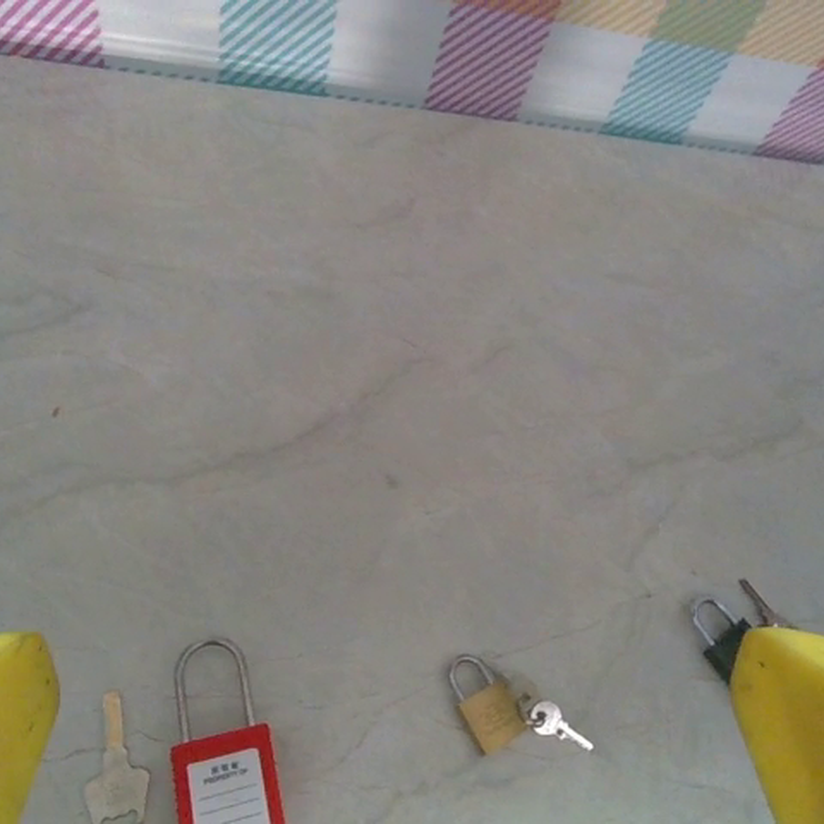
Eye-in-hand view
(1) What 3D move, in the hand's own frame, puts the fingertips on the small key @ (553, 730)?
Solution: right: 0.077m, then down: 0.198m, then forward: 0.148m
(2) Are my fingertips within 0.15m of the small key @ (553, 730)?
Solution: nope
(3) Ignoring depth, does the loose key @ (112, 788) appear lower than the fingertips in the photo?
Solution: yep
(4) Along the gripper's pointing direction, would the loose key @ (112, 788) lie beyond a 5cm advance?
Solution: yep
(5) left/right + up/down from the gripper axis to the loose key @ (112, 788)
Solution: left: 0.110m, then down: 0.177m
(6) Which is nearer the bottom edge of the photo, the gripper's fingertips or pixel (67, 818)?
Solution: pixel (67, 818)
